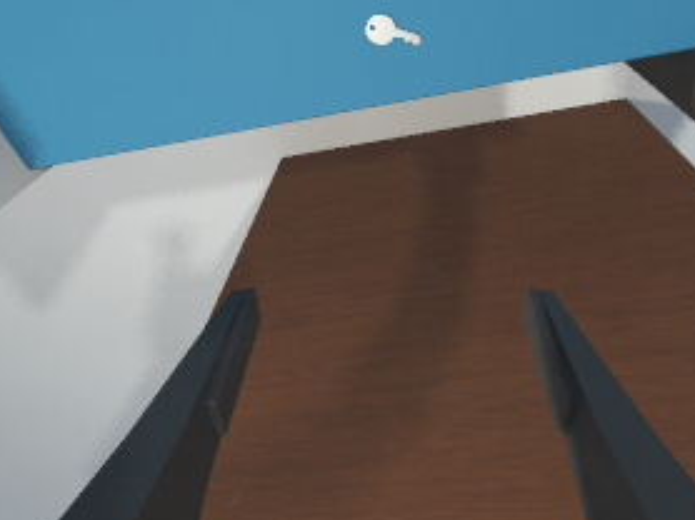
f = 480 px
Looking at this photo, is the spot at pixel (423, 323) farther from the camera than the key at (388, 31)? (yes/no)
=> Yes.
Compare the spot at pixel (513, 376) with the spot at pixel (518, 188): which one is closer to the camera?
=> The spot at pixel (513, 376).
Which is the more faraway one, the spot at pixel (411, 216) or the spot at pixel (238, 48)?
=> The spot at pixel (411, 216).
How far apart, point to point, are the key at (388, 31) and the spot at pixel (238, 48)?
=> 116 mm.
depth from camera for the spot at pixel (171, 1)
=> 339 mm.
